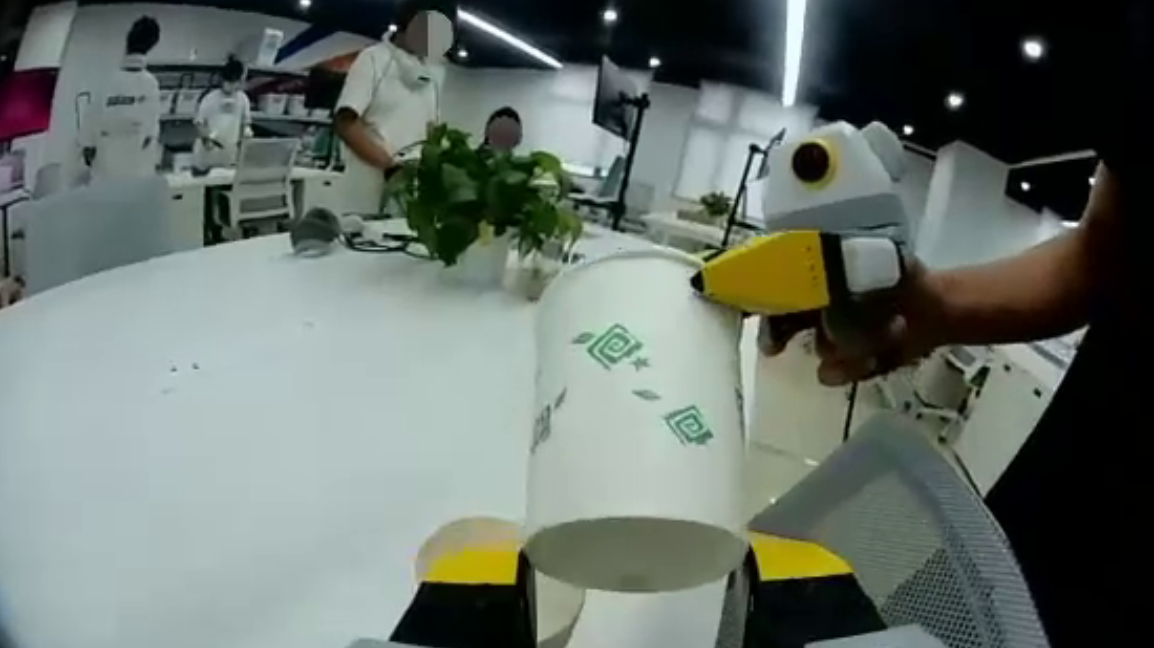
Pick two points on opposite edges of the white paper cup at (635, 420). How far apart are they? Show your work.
True size ≈ 5.2 cm
Opposite edges: (536, 420), (741, 420)
Apparent size = 741 - 536 = 205 px
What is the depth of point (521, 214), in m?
0.792
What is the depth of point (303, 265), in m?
0.740
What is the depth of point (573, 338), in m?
0.117
